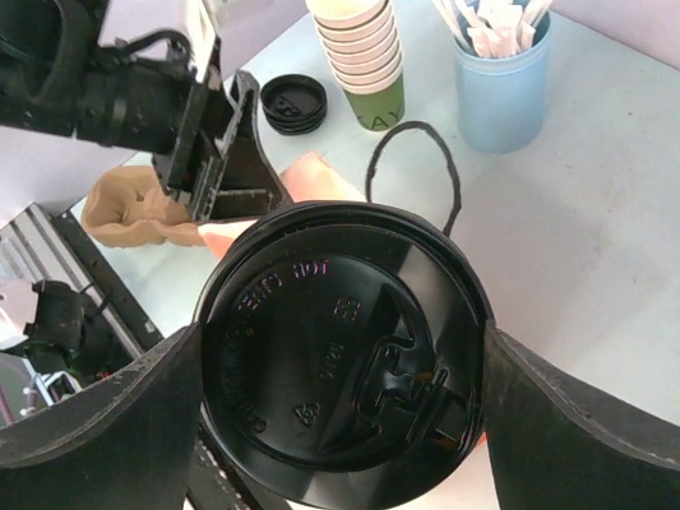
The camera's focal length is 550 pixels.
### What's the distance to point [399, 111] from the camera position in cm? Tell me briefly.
From the viewpoint of this photo, point [399, 111] is 73.0 cm away.

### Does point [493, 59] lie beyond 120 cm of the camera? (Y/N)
N.

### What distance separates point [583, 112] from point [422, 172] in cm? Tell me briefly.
The distance separating point [583, 112] and point [422, 172] is roughly 21.8 cm.

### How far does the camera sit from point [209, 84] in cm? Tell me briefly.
Seen from the camera, point [209, 84] lies at a depth of 34.1 cm.

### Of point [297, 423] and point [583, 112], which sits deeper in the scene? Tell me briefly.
When point [297, 423] and point [583, 112] are compared by camera distance, the farther is point [583, 112].

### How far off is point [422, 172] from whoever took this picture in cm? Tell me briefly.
Seen from the camera, point [422, 172] lies at a depth of 71.8 cm.

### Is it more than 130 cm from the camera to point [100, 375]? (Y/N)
N.

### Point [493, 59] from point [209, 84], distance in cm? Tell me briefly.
The actual distance between point [493, 59] and point [209, 84] is close to 34.7 cm.

